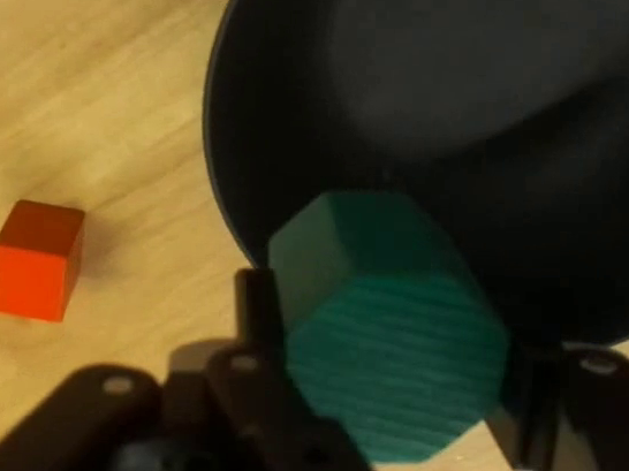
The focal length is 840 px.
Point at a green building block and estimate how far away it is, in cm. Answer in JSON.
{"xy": [396, 333], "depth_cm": 14.1}
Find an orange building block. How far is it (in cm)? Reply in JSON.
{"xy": [38, 243], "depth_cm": 31.6}
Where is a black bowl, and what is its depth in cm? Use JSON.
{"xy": [539, 39], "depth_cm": 28.3}
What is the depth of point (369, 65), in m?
0.291
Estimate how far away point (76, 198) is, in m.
0.336
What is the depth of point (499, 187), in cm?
30.6
